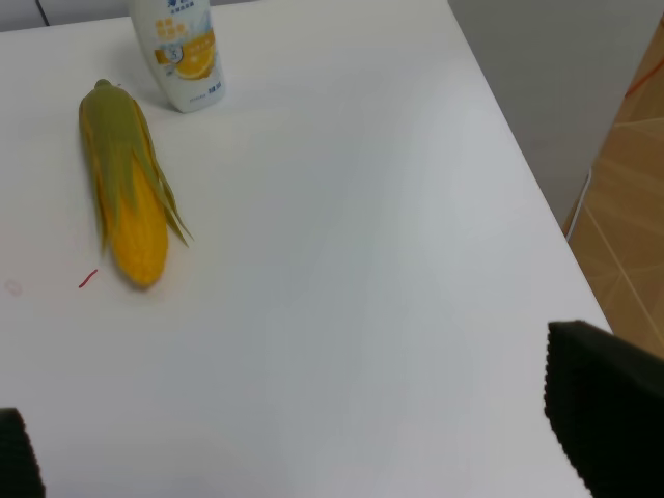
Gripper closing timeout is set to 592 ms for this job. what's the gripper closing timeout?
592 ms
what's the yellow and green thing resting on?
It's lying on the white tabletop.
Need depth of the point near <177, 51> from the camera.
46.3 cm.
From where this photo was taken, how far away is the spot at pixel <604, 272>?
118.6 cm.
How much farther away does the spot at pixel <647, 86> sit than the spot at pixel <491, 398>?
113.6 cm.
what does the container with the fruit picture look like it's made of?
It looks like it's made of plastic.
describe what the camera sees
A white table with a corn cob in a green husk and a white bottle with an orange on its label near the far edge, a small red mark on the surface, and dark gripper parts at the lower corners.
What distance separates the corn cob near <125, 203> from the camera?
41.4 cm.
